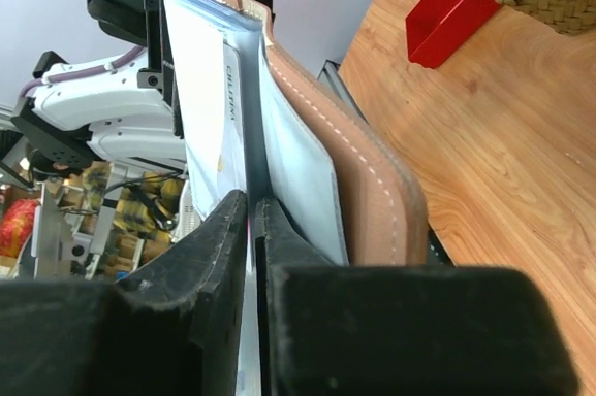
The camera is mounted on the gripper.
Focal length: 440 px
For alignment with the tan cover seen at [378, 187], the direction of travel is right.
